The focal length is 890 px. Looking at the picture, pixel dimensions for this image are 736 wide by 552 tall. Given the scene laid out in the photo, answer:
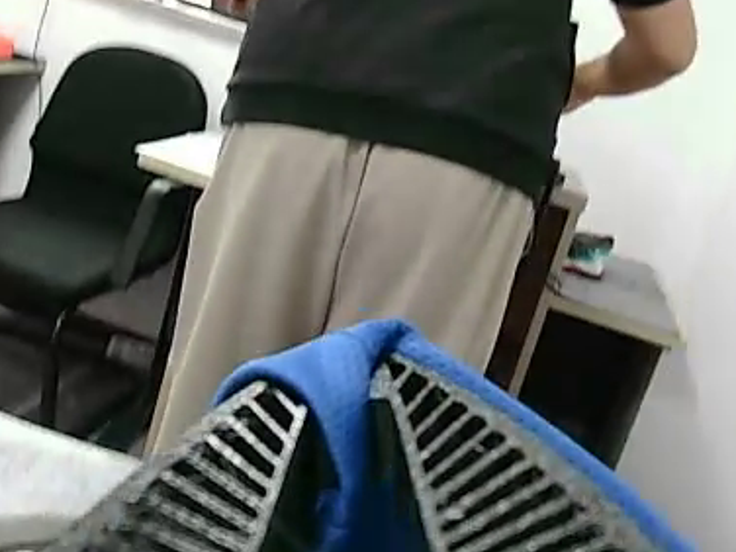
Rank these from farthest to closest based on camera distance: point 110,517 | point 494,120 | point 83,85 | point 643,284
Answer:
point 83,85 > point 643,284 > point 494,120 > point 110,517

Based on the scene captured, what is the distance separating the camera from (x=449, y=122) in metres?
0.737

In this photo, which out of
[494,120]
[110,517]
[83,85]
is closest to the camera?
[110,517]

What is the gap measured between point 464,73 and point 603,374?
991 mm

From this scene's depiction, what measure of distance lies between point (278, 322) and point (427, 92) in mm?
242

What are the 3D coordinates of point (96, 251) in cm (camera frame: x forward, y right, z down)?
(187.6, -56.3, -5.2)

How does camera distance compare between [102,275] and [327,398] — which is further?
[102,275]

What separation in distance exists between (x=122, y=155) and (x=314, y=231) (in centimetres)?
150.3

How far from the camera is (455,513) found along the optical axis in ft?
0.316

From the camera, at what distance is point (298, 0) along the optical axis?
766mm

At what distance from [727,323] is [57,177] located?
1562mm

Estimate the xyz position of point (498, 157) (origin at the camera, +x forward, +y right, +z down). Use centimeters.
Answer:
(75.6, 11.2, -10.2)

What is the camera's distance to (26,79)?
2.276m

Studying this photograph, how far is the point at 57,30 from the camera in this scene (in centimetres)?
222.7

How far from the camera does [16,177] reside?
2.347 m

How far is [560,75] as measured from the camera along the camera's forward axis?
0.780 metres

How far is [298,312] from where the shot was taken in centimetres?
79.8

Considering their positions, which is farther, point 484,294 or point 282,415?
point 484,294

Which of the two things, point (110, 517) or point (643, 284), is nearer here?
point (110, 517)

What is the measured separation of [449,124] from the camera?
0.738 meters

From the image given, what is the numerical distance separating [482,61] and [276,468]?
670mm

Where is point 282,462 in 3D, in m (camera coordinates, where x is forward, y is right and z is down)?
(0.106, -0.010, 0.022)

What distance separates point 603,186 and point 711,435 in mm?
554
